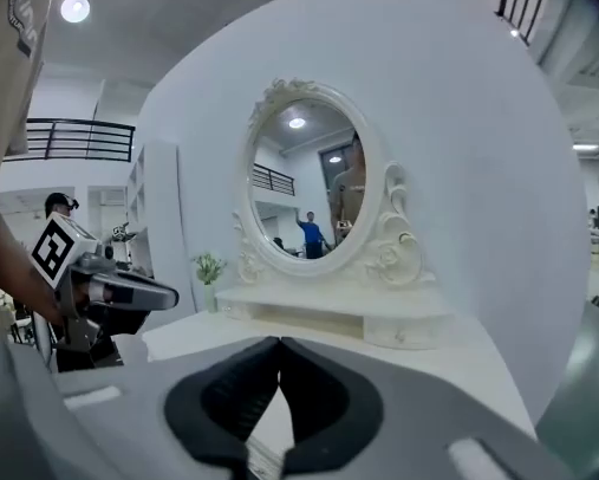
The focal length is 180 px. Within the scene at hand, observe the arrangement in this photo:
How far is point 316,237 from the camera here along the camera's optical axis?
60.2cm

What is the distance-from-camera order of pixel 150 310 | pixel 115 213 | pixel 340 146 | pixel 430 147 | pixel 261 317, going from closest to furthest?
1. pixel 150 310
2. pixel 430 147
3. pixel 340 146
4. pixel 261 317
5. pixel 115 213

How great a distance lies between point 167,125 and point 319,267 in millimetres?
1941

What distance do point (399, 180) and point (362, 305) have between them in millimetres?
329

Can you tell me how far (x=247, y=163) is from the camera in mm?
698

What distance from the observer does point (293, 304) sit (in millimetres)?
479

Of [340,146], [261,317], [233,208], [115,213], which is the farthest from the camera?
[115,213]

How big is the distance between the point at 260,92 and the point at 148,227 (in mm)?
1037

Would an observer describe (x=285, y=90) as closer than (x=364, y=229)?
No

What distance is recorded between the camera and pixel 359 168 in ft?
1.661

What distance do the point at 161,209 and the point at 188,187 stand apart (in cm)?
25.2

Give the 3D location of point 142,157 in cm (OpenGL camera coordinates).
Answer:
(-119.6, 66.1, -101.5)

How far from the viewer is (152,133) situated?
5.111 feet

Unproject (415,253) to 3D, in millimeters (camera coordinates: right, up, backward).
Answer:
(296, -32, -420)

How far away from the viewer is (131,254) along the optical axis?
4.793ft

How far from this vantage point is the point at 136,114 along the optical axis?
237.2 centimetres

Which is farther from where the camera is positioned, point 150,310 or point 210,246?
point 210,246

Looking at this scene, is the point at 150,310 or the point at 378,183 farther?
the point at 378,183

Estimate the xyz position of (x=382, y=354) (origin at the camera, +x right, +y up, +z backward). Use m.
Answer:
(0.183, -0.242, -0.330)

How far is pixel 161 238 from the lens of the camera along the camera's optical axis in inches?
39.35

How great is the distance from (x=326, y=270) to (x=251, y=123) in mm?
635

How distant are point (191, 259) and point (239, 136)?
612 mm

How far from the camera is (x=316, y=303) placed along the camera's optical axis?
0.456 m
